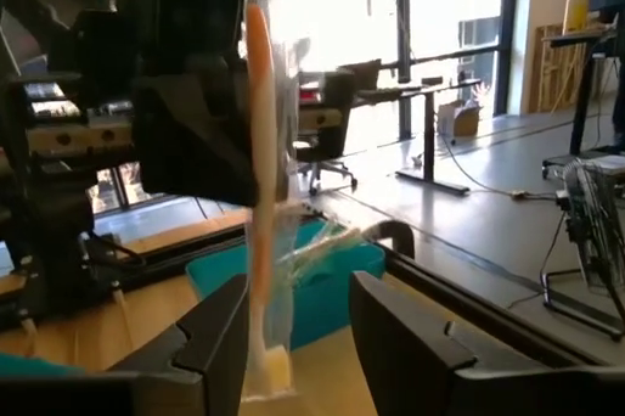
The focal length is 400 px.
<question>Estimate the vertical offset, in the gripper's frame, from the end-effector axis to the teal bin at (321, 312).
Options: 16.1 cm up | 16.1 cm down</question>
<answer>16.1 cm down</answer>
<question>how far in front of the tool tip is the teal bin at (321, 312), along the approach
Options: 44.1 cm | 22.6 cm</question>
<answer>22.6 cm</answer>
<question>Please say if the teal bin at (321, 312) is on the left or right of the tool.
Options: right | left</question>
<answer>right</answer>
